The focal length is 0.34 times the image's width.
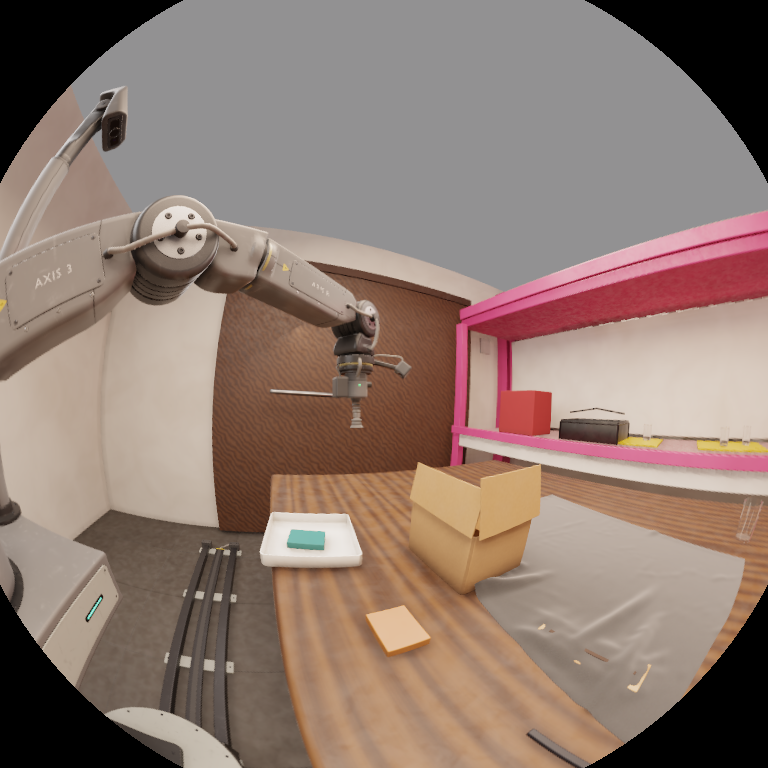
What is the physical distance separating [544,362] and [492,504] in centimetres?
219.9

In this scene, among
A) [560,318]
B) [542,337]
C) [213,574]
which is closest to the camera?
[213,574]

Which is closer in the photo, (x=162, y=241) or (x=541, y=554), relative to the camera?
(x=162, y=241)

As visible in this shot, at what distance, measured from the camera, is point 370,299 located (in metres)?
2.026

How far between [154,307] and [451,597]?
2372 millimetres

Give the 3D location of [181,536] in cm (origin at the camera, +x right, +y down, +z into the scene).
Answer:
(-145.0, 109.2, 124.3)

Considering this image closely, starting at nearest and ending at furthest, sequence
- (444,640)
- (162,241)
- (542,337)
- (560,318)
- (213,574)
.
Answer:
(162,241)
(444,640)
(213,574)
(560,318)
(542,337)

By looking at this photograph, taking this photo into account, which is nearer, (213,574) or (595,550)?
(595,550)

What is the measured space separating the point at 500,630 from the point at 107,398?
8.334 feet

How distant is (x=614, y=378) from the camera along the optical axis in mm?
1445

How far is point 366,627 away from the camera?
28.7 cm

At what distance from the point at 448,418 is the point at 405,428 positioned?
44.3 cm

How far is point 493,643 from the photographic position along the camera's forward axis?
230 millimetres

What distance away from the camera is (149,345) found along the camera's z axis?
138.9 cm

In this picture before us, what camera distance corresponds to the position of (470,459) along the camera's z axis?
2.482 metres

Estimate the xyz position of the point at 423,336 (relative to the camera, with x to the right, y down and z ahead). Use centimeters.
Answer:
(34.0, -40.9, 220.8)

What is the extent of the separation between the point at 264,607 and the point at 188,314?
196.5cm

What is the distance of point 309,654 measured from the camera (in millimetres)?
213

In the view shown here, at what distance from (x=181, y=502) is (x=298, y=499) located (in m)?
1.482

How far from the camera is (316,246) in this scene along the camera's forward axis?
193.5cm

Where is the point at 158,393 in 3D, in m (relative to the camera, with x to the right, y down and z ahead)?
(-1.660, 0.070, 1.419)

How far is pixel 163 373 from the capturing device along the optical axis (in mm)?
1441

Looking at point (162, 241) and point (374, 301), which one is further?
point (374, 301)
